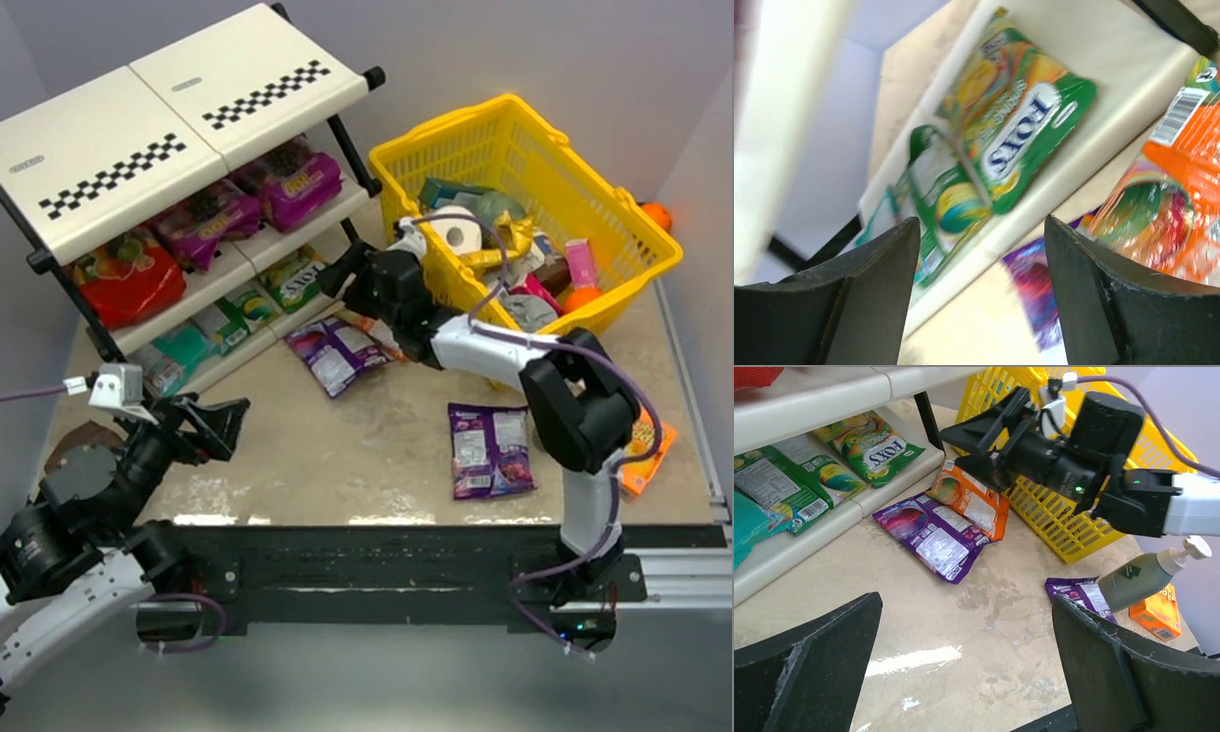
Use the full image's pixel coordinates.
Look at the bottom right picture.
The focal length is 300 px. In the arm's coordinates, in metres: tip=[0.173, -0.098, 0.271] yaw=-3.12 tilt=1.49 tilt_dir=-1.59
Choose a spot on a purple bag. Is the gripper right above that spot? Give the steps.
Purple bag: at (935, 538)
Going straight down, the gripper lands at: (873, 696)
Offset right in the picture: about 0.042 m
Offset up in the picture: about 0.220 m
Picture right, in the arm's axes = (cos(yaw), sin(yaw)) = (cos(-3.12), sin(-3.12)) = (-1.000, -0.022)
Picture up, in the arm's axes = (-sin(yaw), cos(yaw)) = (0.022, -1.000)
Move = offset right * picture right + offset up * picture up = 0.042 * (-1.000, -0.022) + 0.220 * (0.022, -1.000) = (-0.037, -0.221) m
Goal = tip + move = (0.173, -0.098) + (-0.037, -0.221) = (0.136, -0.319) m
Length of the move = sqrt((-0.037)^2 + (-0.221)^2) = 0.224 m
Lined up (within 0.02 m)? 0.224 >= 0.02, so no
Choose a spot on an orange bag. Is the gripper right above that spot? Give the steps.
Orange bag: at (970, 499)
Going straight down, the gripper lands at: (873, 696)
Offset right in the picture: about 0.098 m
Offset up in the picture: about 0.327 m
Picture right, in the arm's axes = (cos(yaw), sin(yaw)) = (cos(-3.12), sin(-3.12)) = (-1.000, -0.022)
Picture up, in the arm's axes = (-sin(yaw), cos(yaw)) = (0.022, -1.000)
Move = offset right * picture right + offset up * picture up = 0.098 * (-1.000, -0.022) + 0.327 * (0.022, -1.000) = (-0.091, -0.329) m
Goal = tip + move = (0.173, -0.098) + (-0.091, -0.329) = (0.082, -0.427) m
Length of the move = sqrt((-0.091)^2 + (-0.329)^2) = 0.341 m
Lined up (within 0.02 m)? 0.341 >= 0.02, so no
